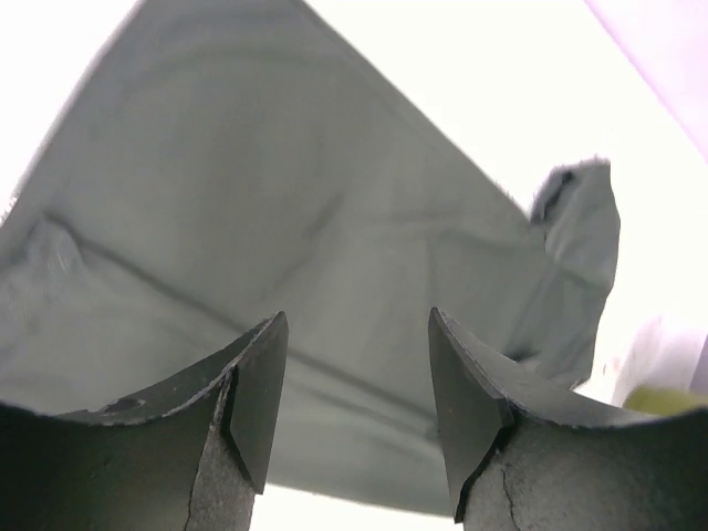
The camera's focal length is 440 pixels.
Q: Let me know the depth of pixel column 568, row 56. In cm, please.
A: 44.9 centimetres
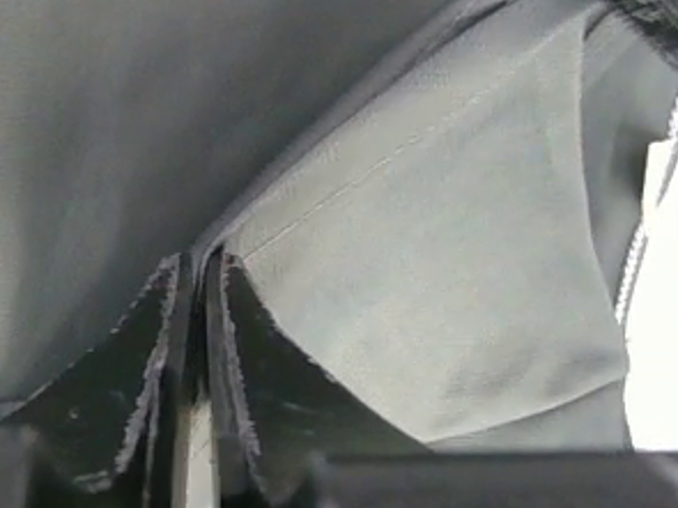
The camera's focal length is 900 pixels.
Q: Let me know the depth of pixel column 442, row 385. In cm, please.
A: 24.6 centimetres
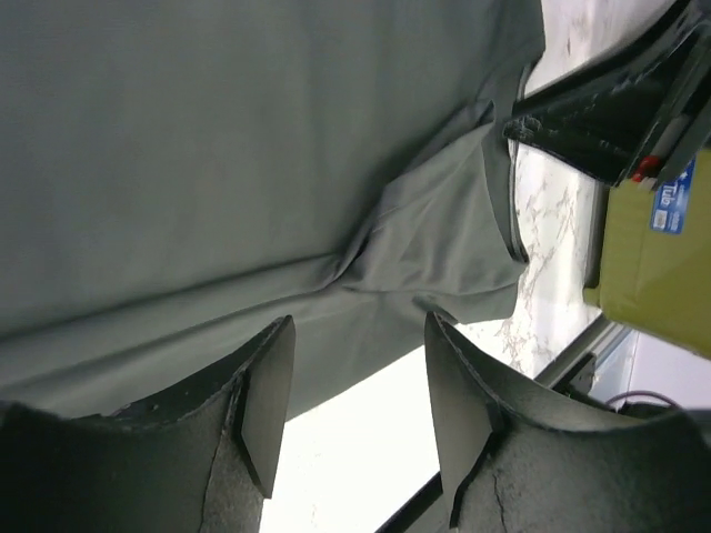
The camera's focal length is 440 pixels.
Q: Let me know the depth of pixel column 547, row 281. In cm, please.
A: 47.3 centimetres
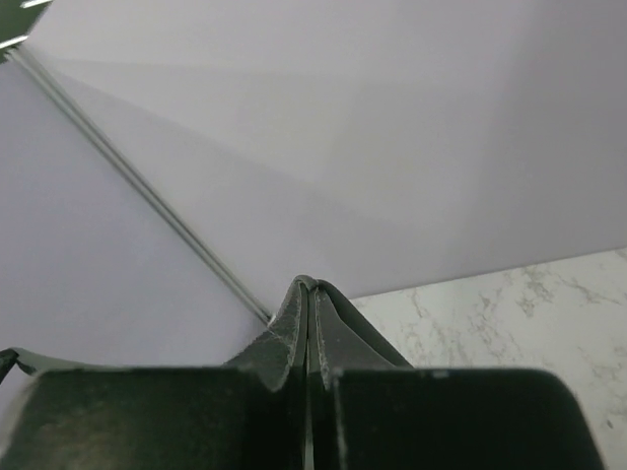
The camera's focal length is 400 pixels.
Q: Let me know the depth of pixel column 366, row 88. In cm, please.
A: 69.9 centimetres
